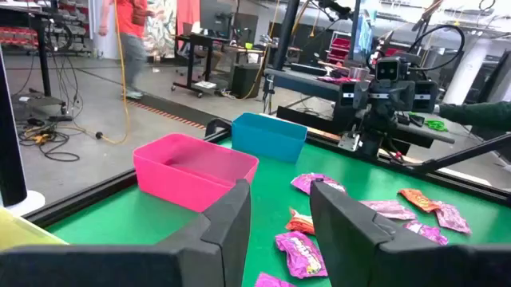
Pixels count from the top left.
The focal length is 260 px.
Getting the magenta candy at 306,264 to the pink bin at 178,179 means moving it which way on screen, right or left?
Left.
in the photo, does the magenta candy have to go down or up to get to the pink bin at 178,179?
Up.
